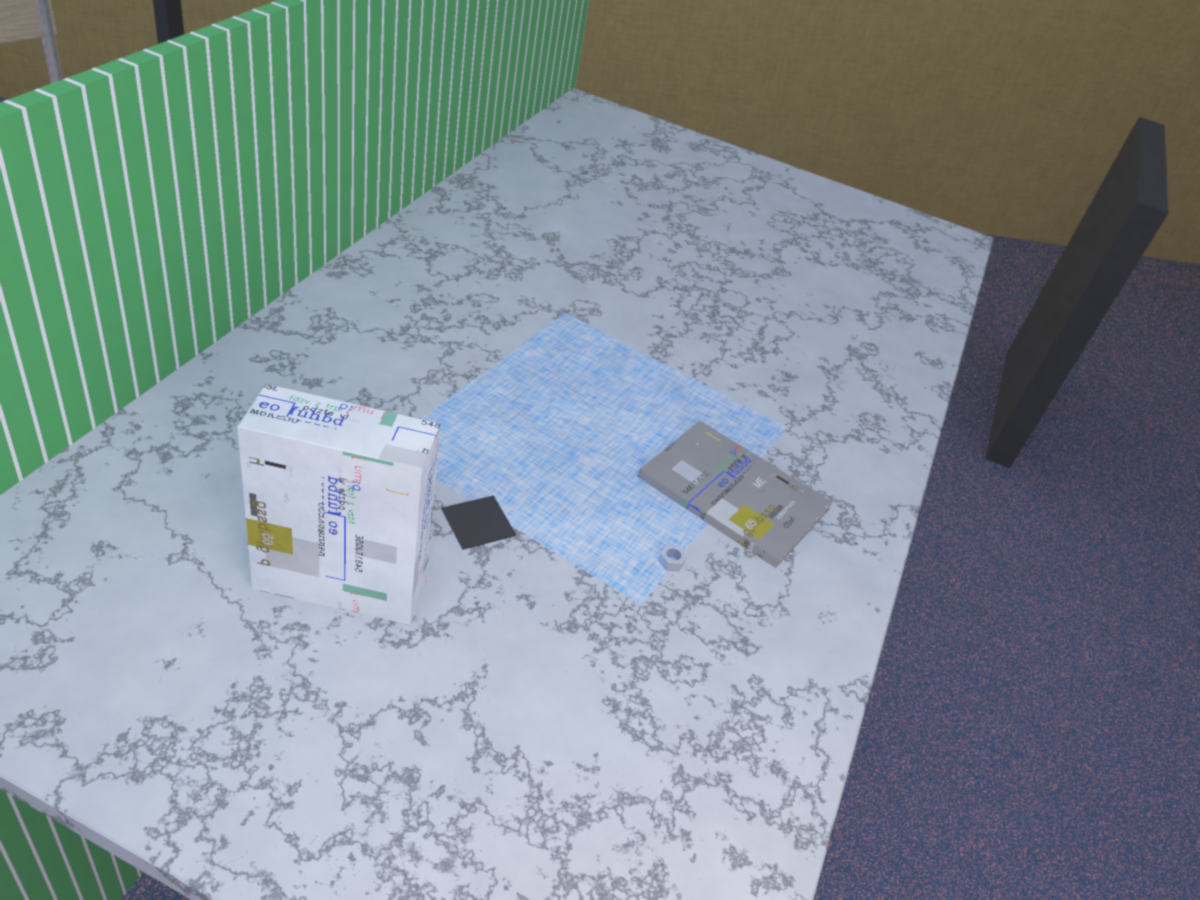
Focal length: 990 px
* **camera distance the book at (736, 492) minus the box at (338, 502):** 305 mm.
* **point-to-point distance the tile at (478, 522)–the spot at pixel (598, 330):** 417 mm.
* **camera depth of the nut at (669, 562):** 1070 mm.
* **farther from camera (the tile at (478, 522) vs the spot at pixel (282, 561)):** The tile at (478, 522).
* **Euclidean distance the book at (736, 492) to the box at (338, 502):** 495 mm.
* **distance camera to the spot at pixel (232, 105):** 1084 mm.
